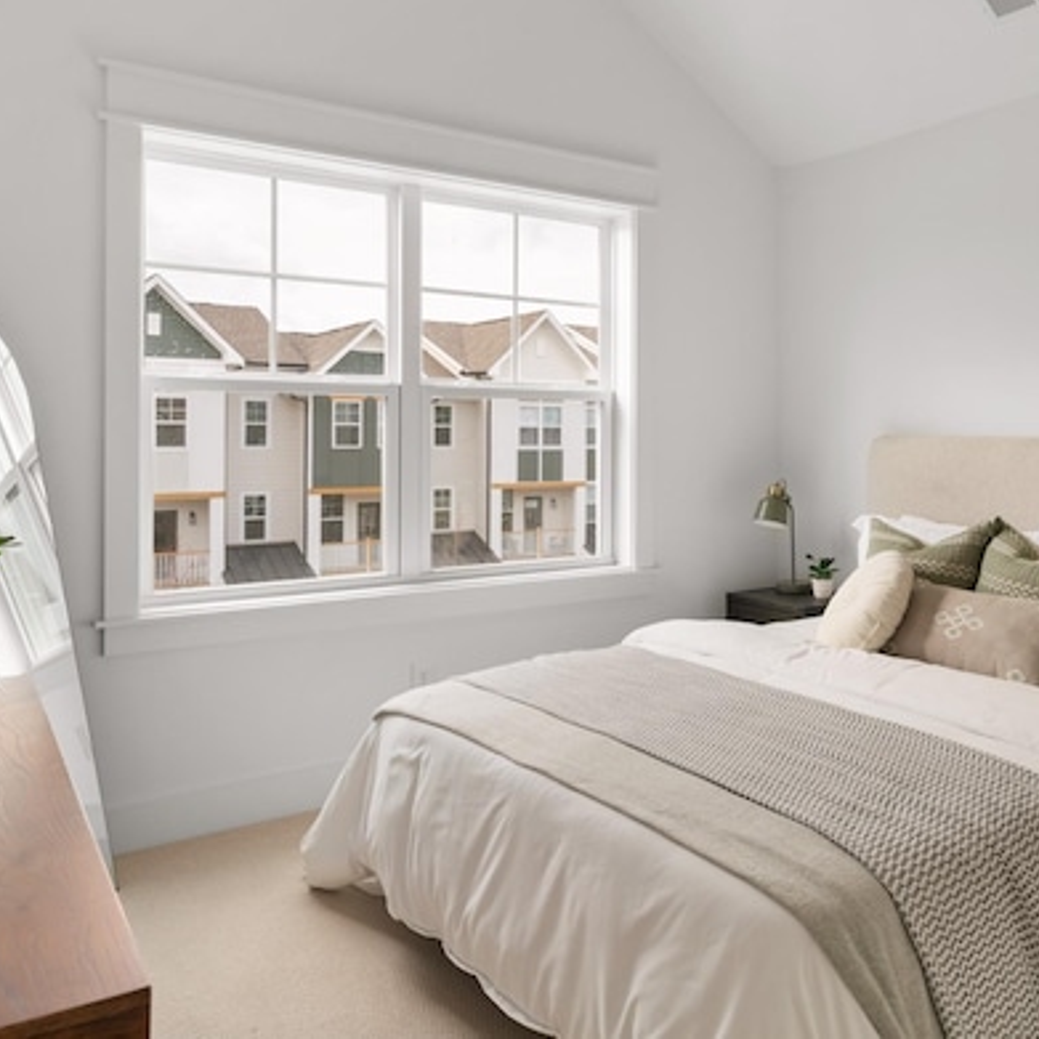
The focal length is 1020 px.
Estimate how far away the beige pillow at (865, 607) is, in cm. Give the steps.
Endpoints: (896, 551), (841, 649)
Actual size ≈ 34.0 cm
Apparent size = √((896 - 841)² + (649 - 551)²) = 112 px
Depth = focal length × actual size / apparent size = 1020 × 34.0 / 112 = 309.6 cm
